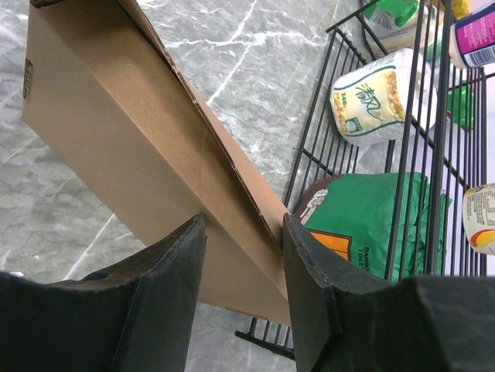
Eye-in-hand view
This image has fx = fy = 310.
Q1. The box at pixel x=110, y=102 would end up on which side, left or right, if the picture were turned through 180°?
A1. Right

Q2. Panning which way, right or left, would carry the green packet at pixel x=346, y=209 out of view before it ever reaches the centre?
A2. Left

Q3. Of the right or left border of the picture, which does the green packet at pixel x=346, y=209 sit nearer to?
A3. Right

